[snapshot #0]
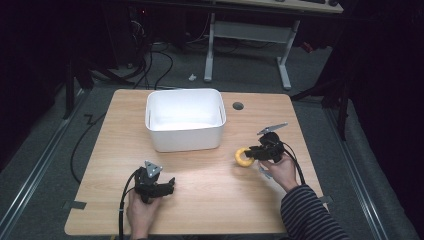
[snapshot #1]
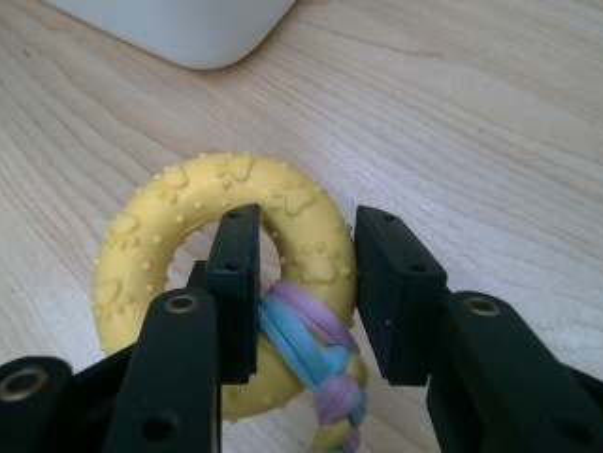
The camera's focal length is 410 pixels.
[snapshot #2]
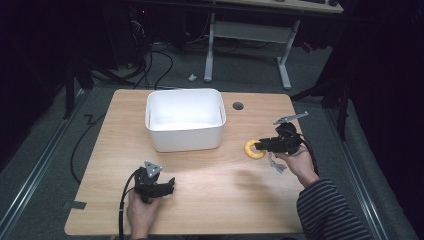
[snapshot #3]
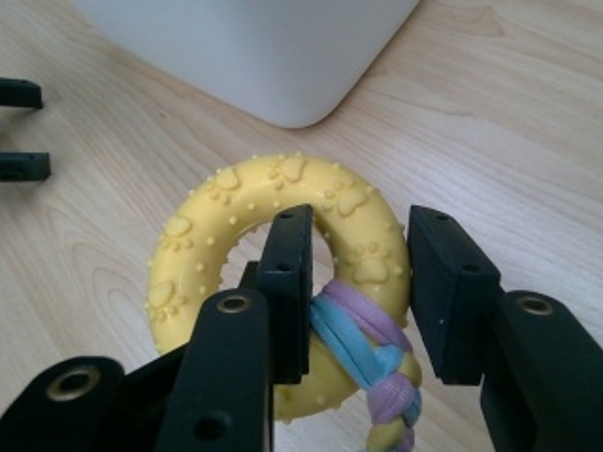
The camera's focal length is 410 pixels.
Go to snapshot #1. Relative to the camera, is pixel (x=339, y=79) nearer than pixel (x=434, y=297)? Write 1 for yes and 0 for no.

0

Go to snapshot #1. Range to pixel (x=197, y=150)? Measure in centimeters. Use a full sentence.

Relative to the camera, pixel (x=197, y=150) sits at a depth of 18.5 cm.

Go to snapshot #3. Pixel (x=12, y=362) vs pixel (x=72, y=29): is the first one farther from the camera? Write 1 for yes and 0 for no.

0

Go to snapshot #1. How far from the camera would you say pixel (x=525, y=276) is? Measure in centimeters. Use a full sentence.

Seen from the camera, pixel (x=525, y=276) lies at a depth of 15.3 cm.

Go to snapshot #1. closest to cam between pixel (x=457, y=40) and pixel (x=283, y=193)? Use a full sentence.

Of pixel (x=457, y=40) and pixel (x=283, y=193), the camera is closer to pixel (x=283, y=193).

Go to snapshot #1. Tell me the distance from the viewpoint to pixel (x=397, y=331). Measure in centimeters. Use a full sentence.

The estimated depth of pixel (x=397, y=331) from the camera is 7.8 cm.

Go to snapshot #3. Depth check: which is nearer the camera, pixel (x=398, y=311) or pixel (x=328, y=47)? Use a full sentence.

Out of pixel (x=398, y=311) and pixel (x=328, y=47), closest to the camera is pixel (x=398, y=311).

